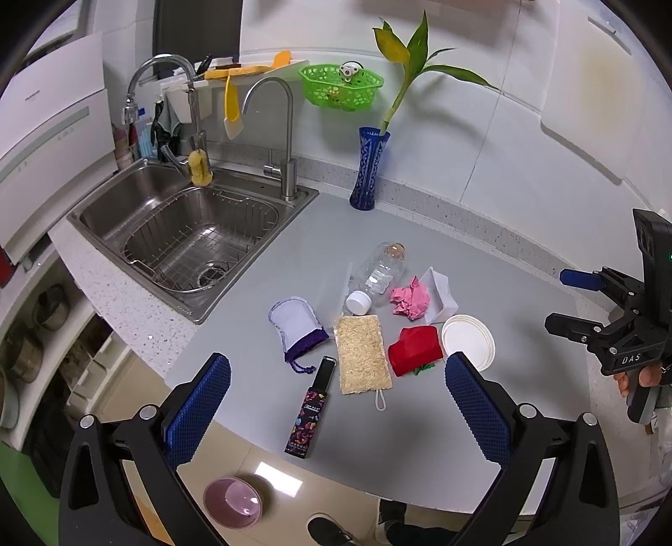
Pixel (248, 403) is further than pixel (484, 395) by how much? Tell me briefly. Just about 19.5 cm.
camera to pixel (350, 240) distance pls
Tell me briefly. Its depth is about 47.5 cm.
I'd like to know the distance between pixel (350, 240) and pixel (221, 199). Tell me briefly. 34.6 cm
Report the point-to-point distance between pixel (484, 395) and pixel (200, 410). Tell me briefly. ~10.0 cm
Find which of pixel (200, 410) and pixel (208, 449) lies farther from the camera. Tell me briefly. My answer is pixel (208, 449).
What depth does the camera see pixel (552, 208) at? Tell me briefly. I'd say 40.0 cm.
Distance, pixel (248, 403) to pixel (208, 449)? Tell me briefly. 90.2 cm or so.
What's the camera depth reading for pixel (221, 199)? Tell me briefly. Depth: 56.4 cm.
